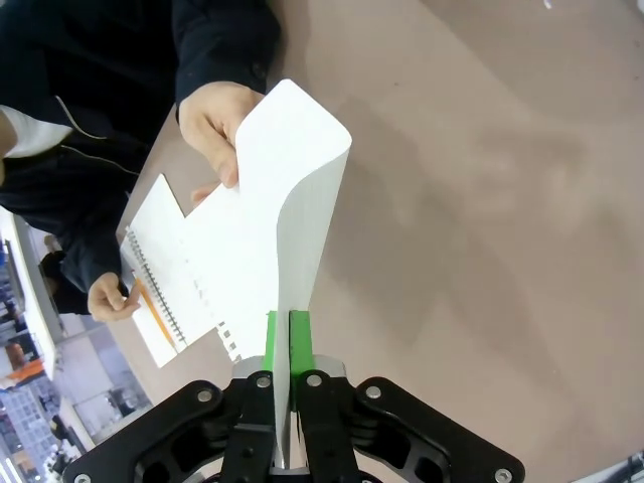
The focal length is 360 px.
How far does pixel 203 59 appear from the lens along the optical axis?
0.247 m

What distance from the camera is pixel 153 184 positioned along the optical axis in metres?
0.467

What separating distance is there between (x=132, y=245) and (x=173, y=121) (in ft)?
0.751

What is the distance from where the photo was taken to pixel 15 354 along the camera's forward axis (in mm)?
1374

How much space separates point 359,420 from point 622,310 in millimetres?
236

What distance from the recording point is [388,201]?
11.39 inches

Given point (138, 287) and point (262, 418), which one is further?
point (138, 287)

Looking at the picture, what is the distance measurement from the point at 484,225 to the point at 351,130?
0.131 m

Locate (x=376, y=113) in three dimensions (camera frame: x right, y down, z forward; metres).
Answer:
(0.043, -0.109, 0.276)

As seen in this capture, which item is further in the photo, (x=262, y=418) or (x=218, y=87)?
(x=218, y=87)

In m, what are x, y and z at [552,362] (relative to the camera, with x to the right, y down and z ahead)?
(0.182, 0.089, 0.241)

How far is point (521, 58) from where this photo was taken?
20.5 centimetres

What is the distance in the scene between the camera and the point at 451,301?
28.0cm

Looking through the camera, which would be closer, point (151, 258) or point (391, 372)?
point (391, 372)

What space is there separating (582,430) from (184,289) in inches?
19.36

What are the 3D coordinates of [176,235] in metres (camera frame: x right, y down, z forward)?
(-0.193, -0.019, 0.459)

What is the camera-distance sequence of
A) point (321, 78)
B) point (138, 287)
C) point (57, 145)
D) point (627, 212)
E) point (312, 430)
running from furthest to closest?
point (138, 287), point (57, 145), point (321, 78), point (627, 212), point (312, 430)

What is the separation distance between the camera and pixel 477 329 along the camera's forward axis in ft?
0.893

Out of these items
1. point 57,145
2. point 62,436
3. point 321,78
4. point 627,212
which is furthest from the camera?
point 62,436

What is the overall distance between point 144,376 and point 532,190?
2.375 ft

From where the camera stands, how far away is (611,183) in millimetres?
192

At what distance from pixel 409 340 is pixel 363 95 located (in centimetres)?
21.1

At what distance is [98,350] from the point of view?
9.620 ft
